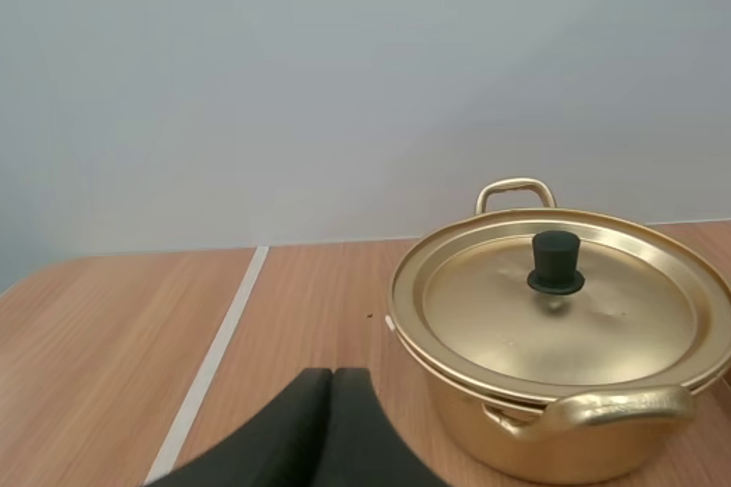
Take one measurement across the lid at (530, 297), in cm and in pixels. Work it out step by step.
Real size ~ 16.8 cm
Endpoints: (415, 248), (716, 376)
Size in pixels = sqrt((716 - 415)**2 + (376 - 248)**2) = 327 px
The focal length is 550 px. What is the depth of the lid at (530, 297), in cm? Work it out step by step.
Depth = focal length * real size / size in pixels = 550 * 16.8 / 327 = 28.3 cm
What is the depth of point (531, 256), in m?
0.31
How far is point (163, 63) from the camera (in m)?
0.42
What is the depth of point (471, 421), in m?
0.25
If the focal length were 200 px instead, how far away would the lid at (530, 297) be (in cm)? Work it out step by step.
Depth = focal length * real size / size in pixels = 200 * 16.8 / 327 = 10.3 cm
